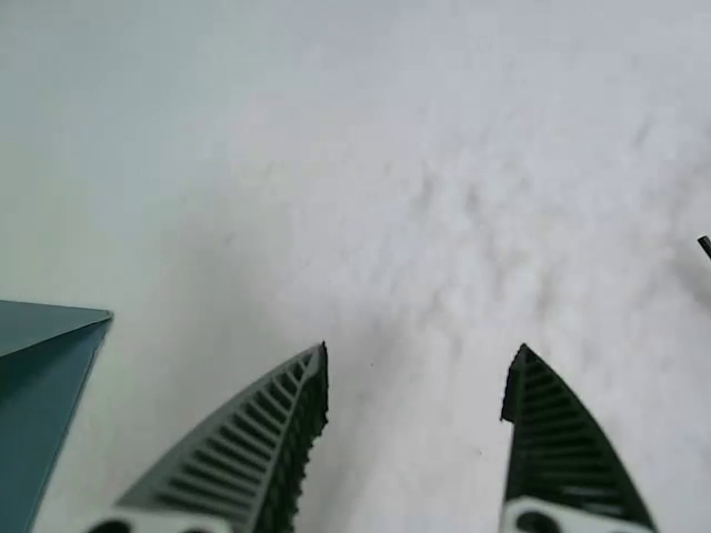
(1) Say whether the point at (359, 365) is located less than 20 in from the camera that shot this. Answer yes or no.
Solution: yes
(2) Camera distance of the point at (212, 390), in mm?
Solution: 205 mm
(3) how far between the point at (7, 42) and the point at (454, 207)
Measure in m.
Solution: 0.343 m
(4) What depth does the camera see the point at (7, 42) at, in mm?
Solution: 350 mm
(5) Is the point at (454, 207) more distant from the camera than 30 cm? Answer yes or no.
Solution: no
